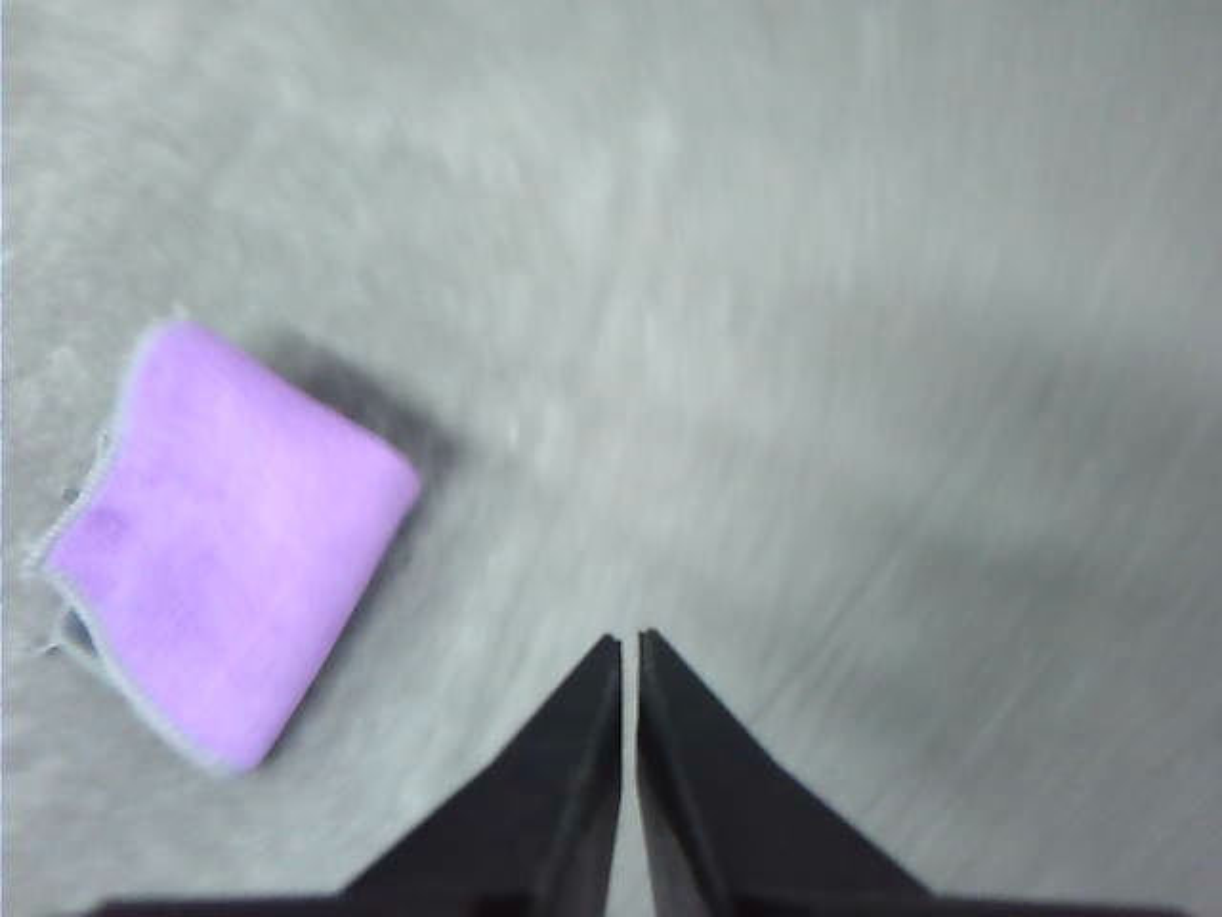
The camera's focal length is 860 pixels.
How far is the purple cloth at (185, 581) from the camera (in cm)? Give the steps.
True span ≈ 10.6 cm
Endpoints: (123, 685), (299, 392)
Span in pixels = sqrt((299 - 123)^2 + (685 - 392)^2) = 342 px
Depth = focal length * true span / span in pixels = 860 * 10.6 / 342 = 26.7 cm
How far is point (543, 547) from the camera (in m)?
0.289
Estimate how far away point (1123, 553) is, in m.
0.242
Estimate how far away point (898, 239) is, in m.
0.298
